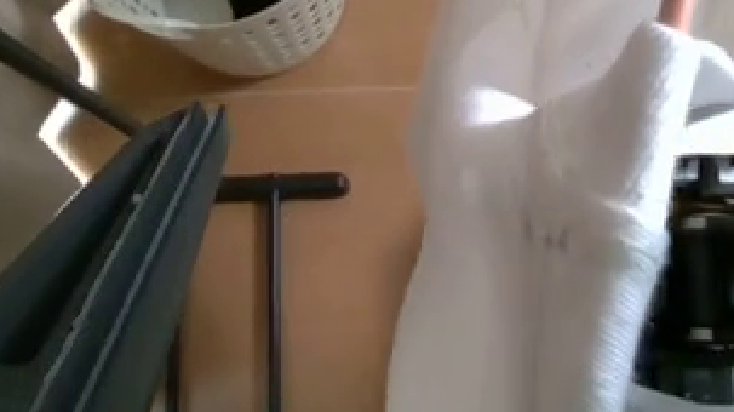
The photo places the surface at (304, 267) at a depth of 1.39m.
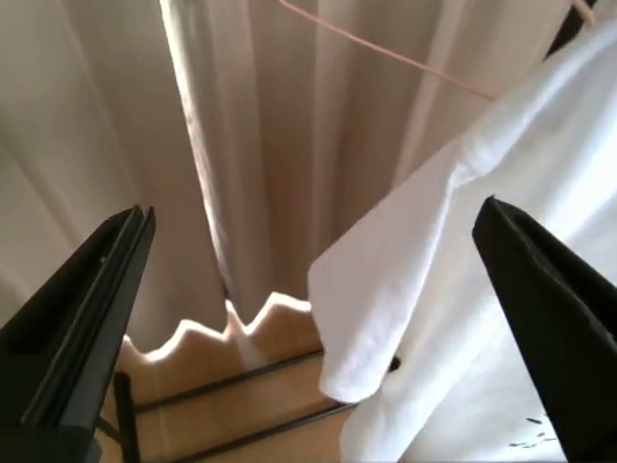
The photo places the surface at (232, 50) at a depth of 0.71m.
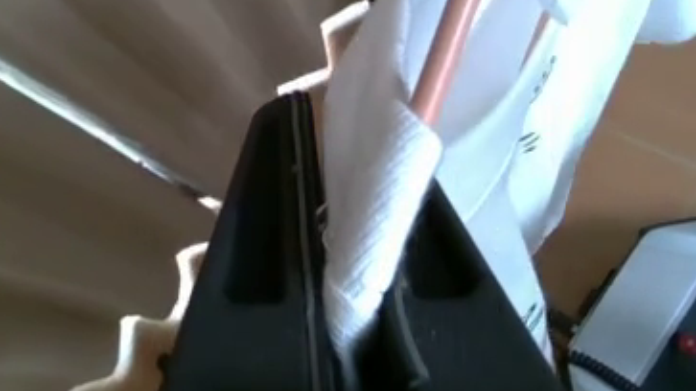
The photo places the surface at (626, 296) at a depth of 1.03m.
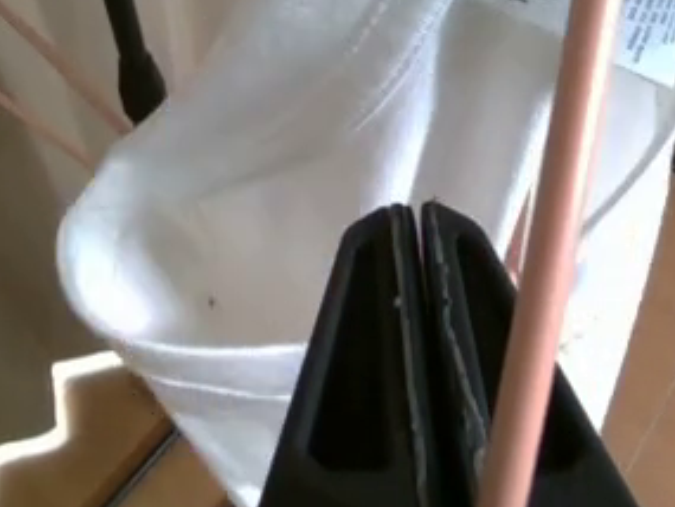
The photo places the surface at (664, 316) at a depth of 1.46m.
